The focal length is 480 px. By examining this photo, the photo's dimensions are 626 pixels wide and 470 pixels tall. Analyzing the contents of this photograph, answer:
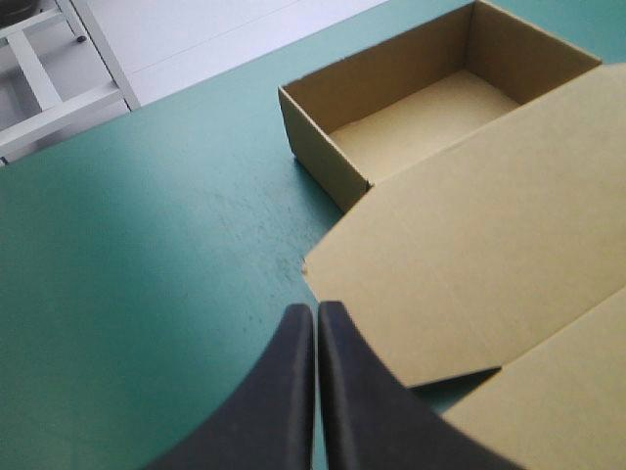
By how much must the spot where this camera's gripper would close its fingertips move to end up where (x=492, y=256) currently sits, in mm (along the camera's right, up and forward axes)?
(142, -4, 263)

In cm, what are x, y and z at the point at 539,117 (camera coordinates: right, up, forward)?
(20.5, 8.4, 43.6)

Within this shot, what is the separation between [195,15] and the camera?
2628 millimetres

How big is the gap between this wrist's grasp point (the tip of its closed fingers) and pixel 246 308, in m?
0.37

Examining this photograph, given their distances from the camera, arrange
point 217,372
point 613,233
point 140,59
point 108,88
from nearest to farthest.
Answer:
point 613,233 < point 217,372 < point 108,88 < point 140,59

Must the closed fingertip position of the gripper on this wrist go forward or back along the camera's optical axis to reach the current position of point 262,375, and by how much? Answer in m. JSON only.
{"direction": "back", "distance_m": 0.036}

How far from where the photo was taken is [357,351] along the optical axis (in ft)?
0.30

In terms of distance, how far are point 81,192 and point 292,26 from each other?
6.492 feet

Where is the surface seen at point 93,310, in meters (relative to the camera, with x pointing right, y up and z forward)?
(-0.223, -0.103, 0.504)

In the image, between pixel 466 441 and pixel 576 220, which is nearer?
pixel 466 441

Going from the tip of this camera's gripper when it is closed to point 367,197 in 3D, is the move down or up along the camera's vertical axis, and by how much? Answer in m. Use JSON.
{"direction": "up", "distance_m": 0.044}

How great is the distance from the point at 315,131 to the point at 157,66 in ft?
6.81

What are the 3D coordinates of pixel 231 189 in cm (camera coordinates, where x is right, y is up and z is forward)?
(-9.7, 2.7, 59.9)

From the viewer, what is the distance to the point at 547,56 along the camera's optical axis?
550mm

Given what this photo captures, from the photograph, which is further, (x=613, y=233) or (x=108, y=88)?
(x=108, y=88)

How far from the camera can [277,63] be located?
77.5 cm

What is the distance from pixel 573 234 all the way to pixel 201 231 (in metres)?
0.38

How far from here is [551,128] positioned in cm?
42.7

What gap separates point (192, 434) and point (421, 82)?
641 millimetres

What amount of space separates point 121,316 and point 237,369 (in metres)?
0.14

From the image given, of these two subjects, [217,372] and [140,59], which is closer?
[217,372]

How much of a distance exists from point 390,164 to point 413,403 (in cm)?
52.5

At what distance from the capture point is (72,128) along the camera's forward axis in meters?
2.19

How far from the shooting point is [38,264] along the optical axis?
0.56 m

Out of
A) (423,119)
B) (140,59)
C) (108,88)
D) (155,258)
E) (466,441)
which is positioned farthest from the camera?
(140,59)

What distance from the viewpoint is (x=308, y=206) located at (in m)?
0.56

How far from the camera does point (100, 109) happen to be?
6.745 ft
